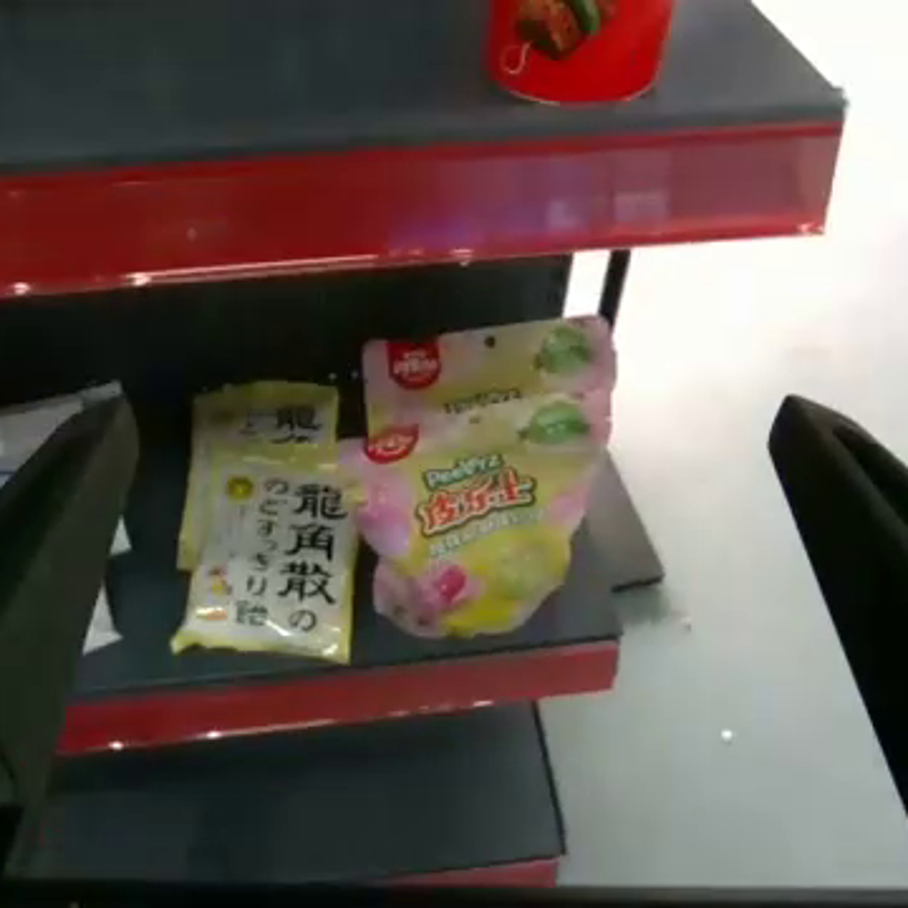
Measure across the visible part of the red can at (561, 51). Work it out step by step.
Physical size ≈ 6.0 cm
Endpoints: (488, 51), (662, 51)
Size in the image = 662 − 488 = 174 px
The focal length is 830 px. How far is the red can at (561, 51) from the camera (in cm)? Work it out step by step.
Depth = focal length × physical size / size in the image = 830 × 6.0 / 174 = 28.6 cm
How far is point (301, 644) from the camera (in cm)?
60.9
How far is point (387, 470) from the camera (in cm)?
51.4
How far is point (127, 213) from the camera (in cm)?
28.1
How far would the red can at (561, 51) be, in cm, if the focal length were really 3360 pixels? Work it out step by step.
Depth = focal length × physical size / size in the image = 3360 × 6.0 / 174 = 115.9 cm
